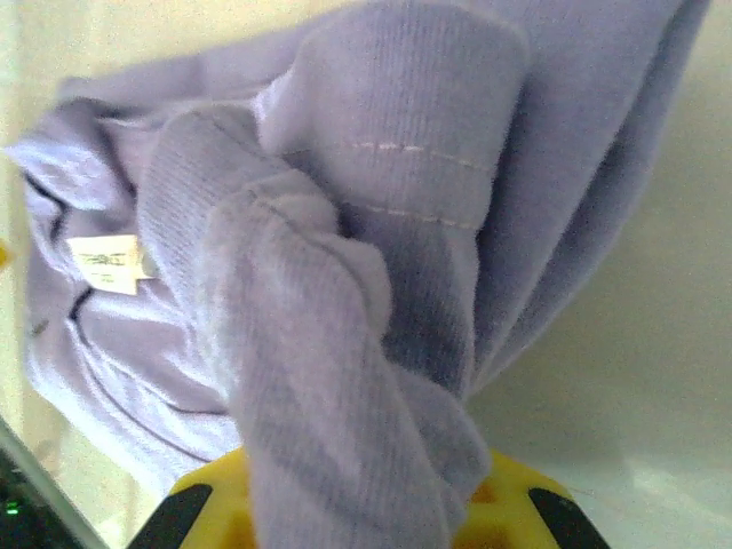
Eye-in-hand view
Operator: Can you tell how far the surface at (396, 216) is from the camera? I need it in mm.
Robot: About 77 mm from the camera.
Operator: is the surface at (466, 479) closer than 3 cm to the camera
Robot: no
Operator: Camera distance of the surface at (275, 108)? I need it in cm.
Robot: It's roughly 9.2 cm from the lens.
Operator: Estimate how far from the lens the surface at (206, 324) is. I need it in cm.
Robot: Depth: 7.2 cm.
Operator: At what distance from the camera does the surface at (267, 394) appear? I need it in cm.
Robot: Close to 6.2 cm.
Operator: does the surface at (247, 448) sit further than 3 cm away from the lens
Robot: yes
